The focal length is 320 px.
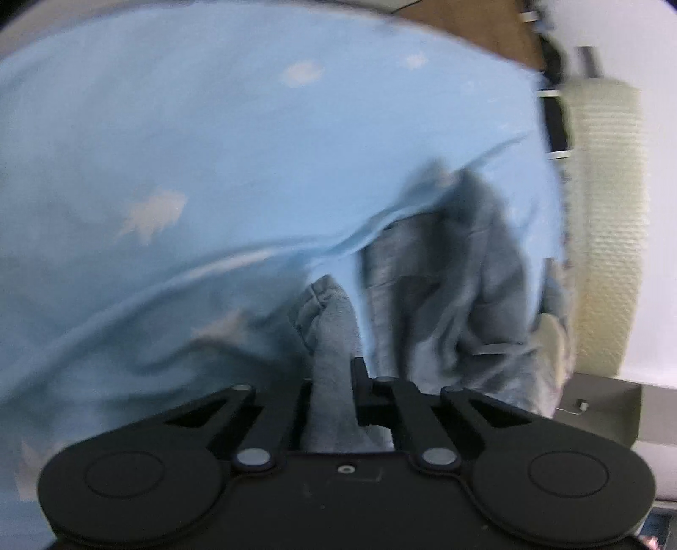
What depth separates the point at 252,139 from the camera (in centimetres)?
16.0

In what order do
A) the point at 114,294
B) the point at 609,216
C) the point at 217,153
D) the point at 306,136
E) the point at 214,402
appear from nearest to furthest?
the point at 214,402 → the point at 114,294 → the point at 217,153 → the point at 306,136 → the point at 609,216

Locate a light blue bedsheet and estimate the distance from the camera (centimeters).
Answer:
(203,161), 14.2 centimeters

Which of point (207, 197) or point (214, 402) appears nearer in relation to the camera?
point (214, 402)

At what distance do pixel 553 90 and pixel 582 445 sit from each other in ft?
4.40

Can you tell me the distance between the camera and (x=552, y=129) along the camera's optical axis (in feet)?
2.95

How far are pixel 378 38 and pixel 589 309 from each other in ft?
5.88

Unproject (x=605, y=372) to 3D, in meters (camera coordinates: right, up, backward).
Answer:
(1.642, -0.527, -1.462)

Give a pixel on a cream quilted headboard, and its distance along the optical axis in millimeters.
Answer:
[605,229], 1140 millimeters

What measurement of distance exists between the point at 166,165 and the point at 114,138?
32mm

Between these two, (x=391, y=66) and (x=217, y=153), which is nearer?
(x=217, y=153)

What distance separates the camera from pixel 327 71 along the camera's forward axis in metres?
0.19

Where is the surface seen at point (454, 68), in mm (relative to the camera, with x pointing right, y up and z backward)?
(143, 299, -330)

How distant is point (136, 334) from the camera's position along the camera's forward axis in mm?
127

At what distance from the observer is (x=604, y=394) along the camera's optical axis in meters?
1.53

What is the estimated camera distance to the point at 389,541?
0.126ft

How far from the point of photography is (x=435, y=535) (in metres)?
0.04

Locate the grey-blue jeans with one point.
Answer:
[449, 305]

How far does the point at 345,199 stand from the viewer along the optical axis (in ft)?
0.71

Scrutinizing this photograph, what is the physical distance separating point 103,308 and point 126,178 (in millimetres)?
62
